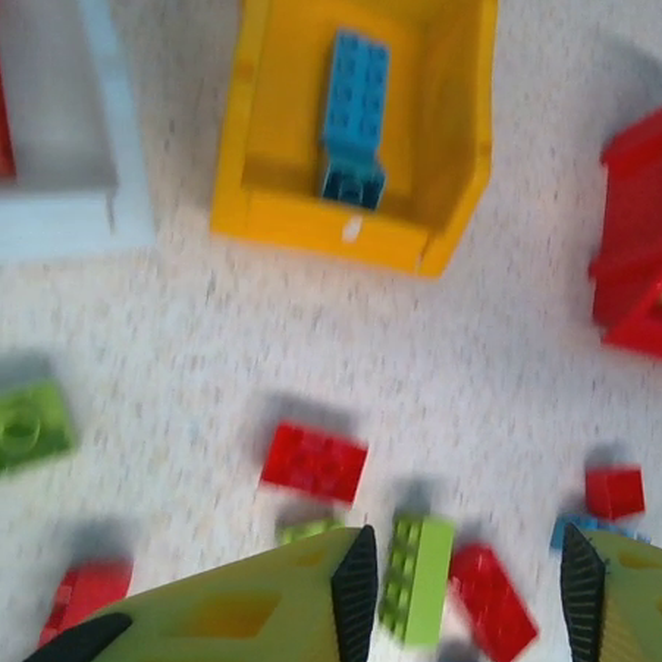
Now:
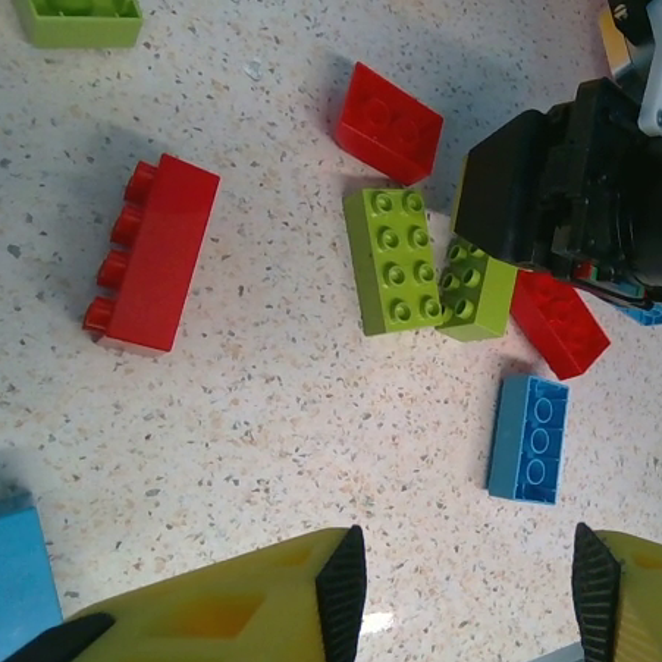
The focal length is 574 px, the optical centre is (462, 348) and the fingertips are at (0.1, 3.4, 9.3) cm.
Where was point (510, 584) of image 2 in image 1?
out of view
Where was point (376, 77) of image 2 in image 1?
[305, 420]
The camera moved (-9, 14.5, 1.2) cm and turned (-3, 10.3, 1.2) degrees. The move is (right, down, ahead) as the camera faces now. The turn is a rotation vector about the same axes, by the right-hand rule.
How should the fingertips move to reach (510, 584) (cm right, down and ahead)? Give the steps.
In image 1: out of view, so can't triangulate
Depth ≈ 30.7 cm
Right of the camera = (x - centre x) · depth / focal length = (510 - 462) · 30.7 / 574 = 2.6 cm
Down from the camera = (y - centre y) · depth / focal length = (584 - 348) · 30.7 / 574 = 12.6 cm
Offset = (right, down, depth) - fingertips = (2.6, 12.6, 30.7) - (0.1, 3.4, 9.3) = (2.5, 9.2, 21.4) cm
Would the fingertips close on that exact spot? no
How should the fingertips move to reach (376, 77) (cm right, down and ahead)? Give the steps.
In image 1: (305, 420)
Lens distortion: small
Without the rotation = (305, 420) rotated by (3, -10.3, -1.2) degrees = (190, 398)
Shift in y = 398 - 77 = 321 px
Pixels from centre = 398 - 348 = 50 px
Depth = (focal length · move down - pixels from centre · move ahead) / shift = (574 · 14.5 - 50 · 1.2) / 321 = (8323 - 60) / 321 = 8263 / 321 = 25.7 cm
Right of the camera ≈ -3.9 cm
Down from the camera ≈ -12.3 cm
Offset = (right, down, depth) - fingertips = (-3.9, -12.3, 25.7) - (0.1, 3.4, 9.3) = (-4.0, -15.7, 16.4) cm
Would the fingertips close on that exact spot? no
